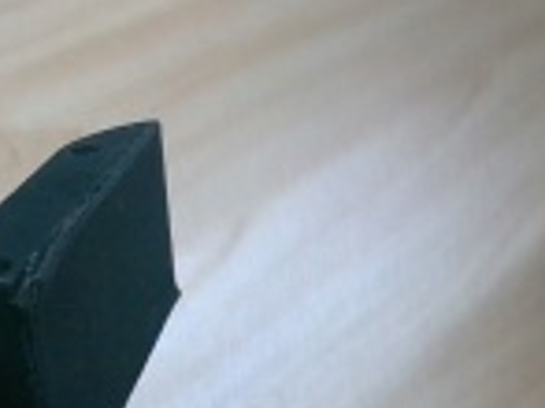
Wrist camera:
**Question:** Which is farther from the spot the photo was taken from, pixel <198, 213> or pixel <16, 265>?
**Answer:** pixel <198, 213>

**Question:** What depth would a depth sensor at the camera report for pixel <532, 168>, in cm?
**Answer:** 26.6

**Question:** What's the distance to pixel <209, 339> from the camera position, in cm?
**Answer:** 22.4

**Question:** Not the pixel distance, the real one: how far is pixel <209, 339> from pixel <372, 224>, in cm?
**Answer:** 6.2

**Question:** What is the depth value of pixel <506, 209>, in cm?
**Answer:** 25.4

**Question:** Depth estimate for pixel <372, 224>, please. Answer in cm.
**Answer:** 24.9

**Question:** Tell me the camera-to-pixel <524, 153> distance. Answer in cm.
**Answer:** 27.1

